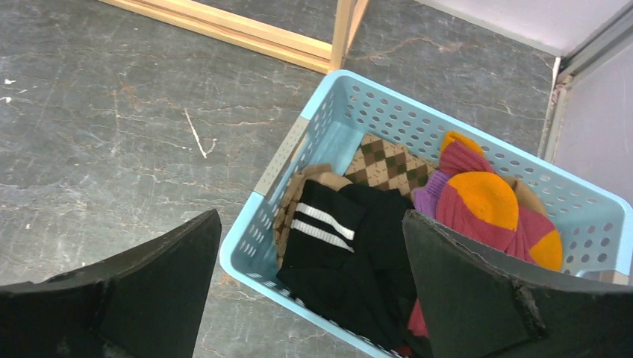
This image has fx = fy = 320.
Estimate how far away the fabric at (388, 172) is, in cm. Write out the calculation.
Actual size ≈ 5.3 cm
Edge pixels: (382, 189), (399, 144)
Apparent size = sqrt((399 - 382)^2 + (189 - 144)^2) = 48 px
Depth = focal length * actual size / apparent size = 320 * 5.3 / 48 = 35.3 cm
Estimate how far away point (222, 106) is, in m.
0.379
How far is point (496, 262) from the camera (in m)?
0.085
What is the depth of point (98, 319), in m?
0.066
